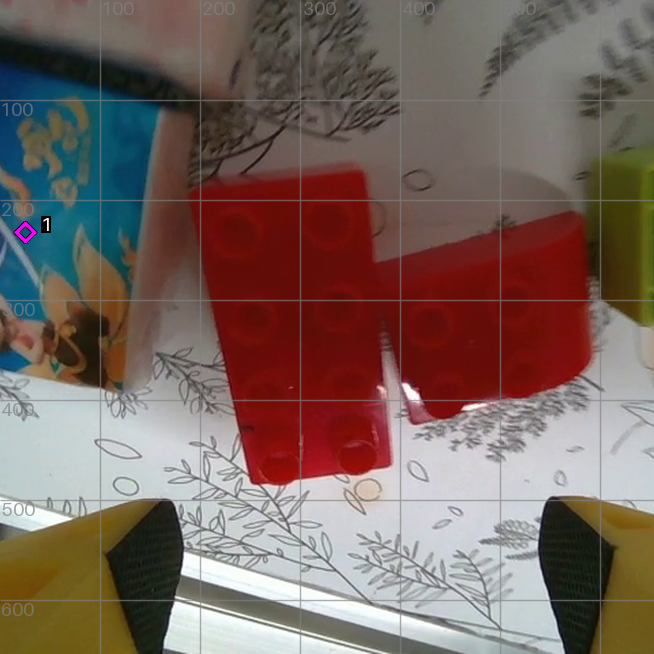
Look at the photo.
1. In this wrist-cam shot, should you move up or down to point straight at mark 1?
Up.
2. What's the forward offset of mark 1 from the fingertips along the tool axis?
1.2 cm.
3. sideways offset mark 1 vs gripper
5.3 cm to the left.
